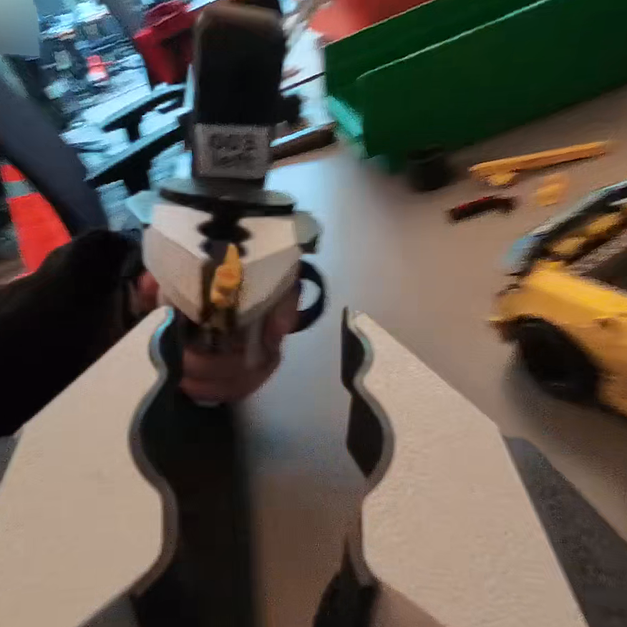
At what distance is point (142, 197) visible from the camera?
288 mm

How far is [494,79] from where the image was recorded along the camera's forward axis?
0.578 metres

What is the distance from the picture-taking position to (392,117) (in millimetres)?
577

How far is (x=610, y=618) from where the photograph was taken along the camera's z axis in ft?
0.214

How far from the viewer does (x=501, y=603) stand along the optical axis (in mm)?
66

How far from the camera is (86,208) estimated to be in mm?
1210

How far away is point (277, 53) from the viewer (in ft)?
0.951

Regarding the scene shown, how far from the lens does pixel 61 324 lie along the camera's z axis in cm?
38.7

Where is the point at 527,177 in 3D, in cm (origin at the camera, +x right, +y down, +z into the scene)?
(17.6, -11.1, 51.9)

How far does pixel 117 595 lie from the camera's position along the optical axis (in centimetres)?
6.3
